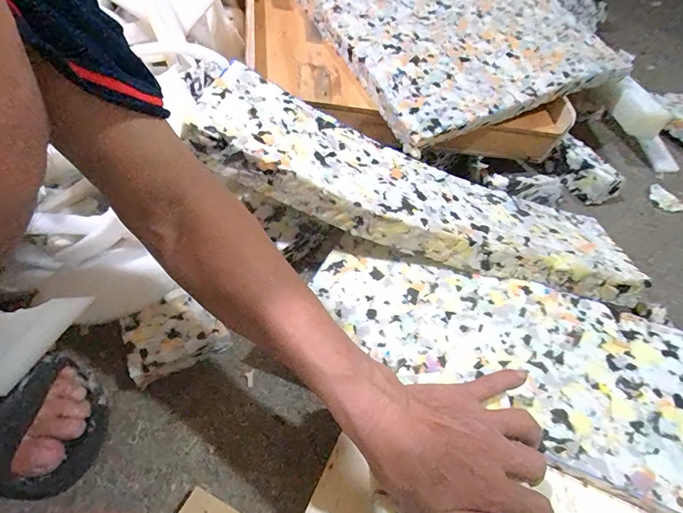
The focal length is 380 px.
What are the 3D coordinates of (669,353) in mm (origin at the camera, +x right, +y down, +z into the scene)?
(343, 101, 395)

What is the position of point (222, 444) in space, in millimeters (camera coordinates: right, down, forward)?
(-116, 183, 370)

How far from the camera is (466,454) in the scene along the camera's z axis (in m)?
0.26

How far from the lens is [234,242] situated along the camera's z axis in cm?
27.2

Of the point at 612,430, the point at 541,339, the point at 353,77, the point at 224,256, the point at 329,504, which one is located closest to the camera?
the point at 224,256

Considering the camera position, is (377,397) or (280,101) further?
(280,101)

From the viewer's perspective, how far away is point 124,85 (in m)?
0.21

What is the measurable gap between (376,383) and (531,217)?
1.217 feet

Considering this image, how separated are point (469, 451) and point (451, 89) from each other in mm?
480

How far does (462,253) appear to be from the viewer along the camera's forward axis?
0.44 meters

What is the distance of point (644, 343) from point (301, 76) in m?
0.53

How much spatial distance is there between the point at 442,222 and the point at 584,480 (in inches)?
10.69

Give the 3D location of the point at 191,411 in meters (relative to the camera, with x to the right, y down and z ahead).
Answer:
(-0.154, 0.159, 0.388)

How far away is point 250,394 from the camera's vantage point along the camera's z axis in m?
0.40

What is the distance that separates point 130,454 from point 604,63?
2.975ft

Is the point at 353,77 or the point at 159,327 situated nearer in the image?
the point at 159,327

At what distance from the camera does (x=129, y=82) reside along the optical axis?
212 mm

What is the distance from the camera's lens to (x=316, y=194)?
1.331 ft

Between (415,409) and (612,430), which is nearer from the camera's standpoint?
(415,409)

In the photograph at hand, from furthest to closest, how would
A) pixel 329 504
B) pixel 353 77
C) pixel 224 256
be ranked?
pixel 353 77, pixel 329 504, pixel 224 256

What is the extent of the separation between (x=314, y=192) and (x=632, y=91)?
0.71 metres

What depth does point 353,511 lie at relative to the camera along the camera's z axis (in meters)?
0.30

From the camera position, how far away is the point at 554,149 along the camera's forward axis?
0.70 meters
